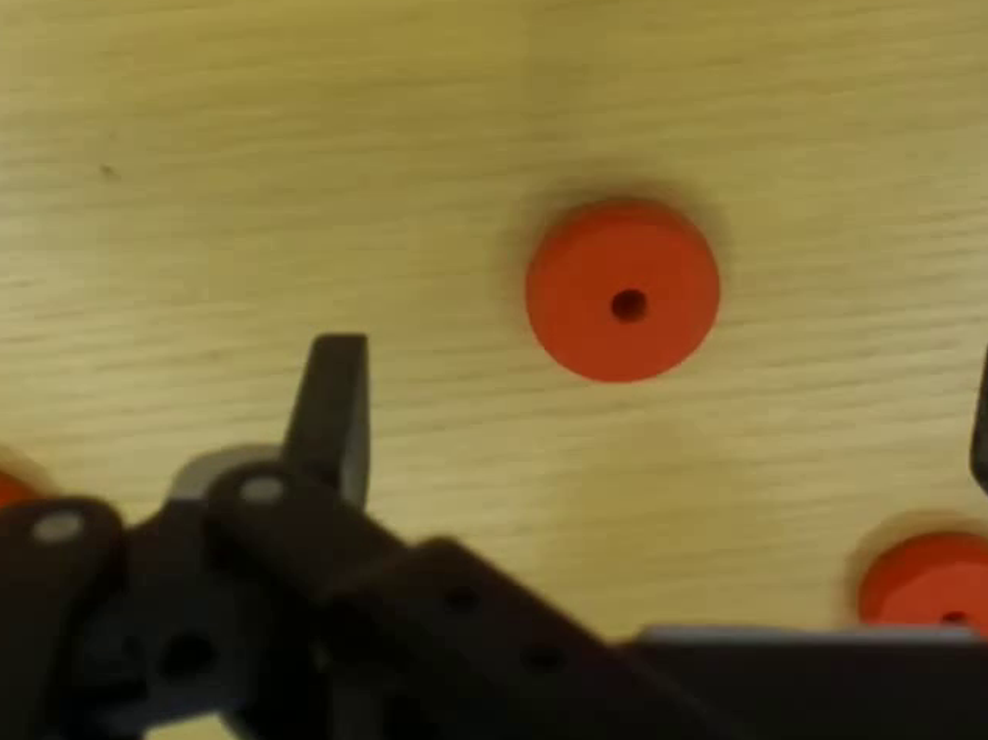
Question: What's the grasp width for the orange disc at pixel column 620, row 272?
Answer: 3.6 cm.

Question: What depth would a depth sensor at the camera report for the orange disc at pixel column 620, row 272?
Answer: 21.3 cm.

